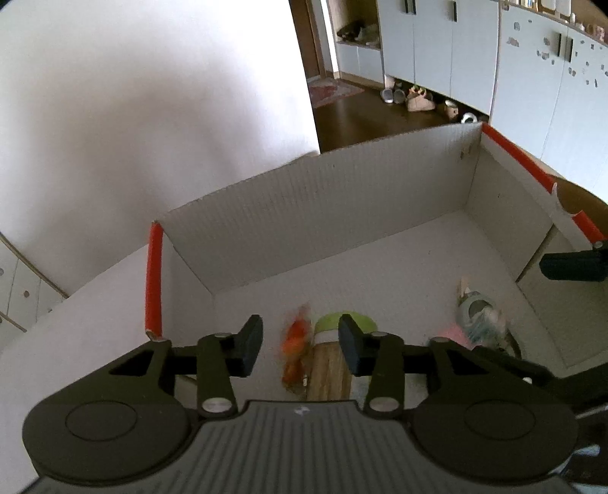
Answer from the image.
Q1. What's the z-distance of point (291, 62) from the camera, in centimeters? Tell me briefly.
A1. Estimated at 83.3 centimetres.

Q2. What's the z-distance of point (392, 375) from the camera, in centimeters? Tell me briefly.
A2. Estimated at 7.0 centimetres.

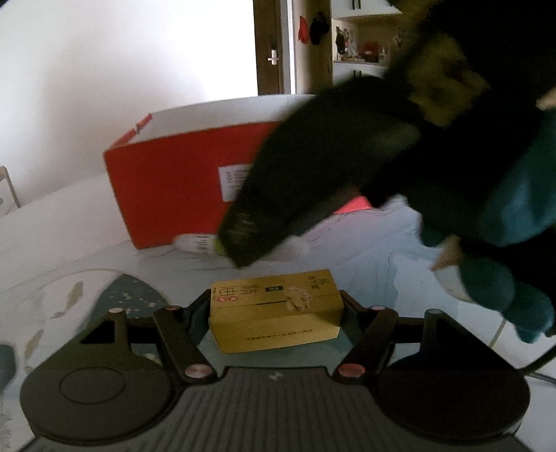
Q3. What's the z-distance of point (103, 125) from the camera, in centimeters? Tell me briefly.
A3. Estimated at 84.1 centimetres.

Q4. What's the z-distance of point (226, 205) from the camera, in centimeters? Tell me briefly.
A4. Estimated at 23.1 centimetres.

